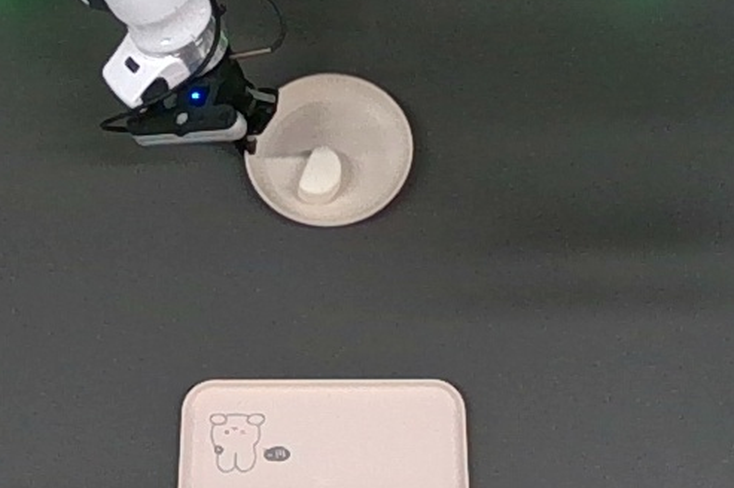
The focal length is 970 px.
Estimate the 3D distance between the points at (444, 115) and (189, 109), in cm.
35.5
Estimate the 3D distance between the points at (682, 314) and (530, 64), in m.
0.353
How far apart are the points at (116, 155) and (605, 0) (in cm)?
63.8
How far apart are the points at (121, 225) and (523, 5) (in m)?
0.572
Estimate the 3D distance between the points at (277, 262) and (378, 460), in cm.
25.2
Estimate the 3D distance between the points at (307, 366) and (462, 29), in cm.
47.2
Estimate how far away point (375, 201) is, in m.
1.126
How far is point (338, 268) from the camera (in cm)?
111.2
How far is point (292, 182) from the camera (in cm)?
114.8
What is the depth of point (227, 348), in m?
1.086
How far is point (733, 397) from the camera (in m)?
1.037
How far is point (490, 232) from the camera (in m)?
1.116
